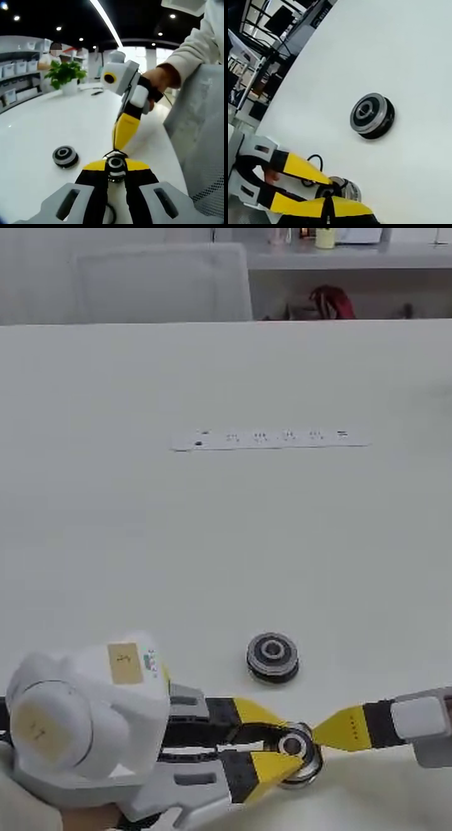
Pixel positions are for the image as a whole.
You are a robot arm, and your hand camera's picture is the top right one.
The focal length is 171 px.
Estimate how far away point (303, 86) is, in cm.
40.4
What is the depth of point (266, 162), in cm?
17.1
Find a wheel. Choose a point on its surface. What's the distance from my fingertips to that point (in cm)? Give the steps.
Where the fingertips would meet: at (328, 195), depth ≈ 12.5 cm
Wheel: at (372, 115), depth ≈ 14.3 cm
Ahead = object depth - fingertip depth = 14.3 - 12.5 = 1.8 cm
Right of the fingertips ≈ 3.9 cm
Down from the fingertips ≈ -6.3 cm
Distance = √(ahead² + right² + down²) = √(1.8² + 3.9² + (-6.3)²) = 7.6 cm
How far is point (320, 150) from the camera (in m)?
0.212
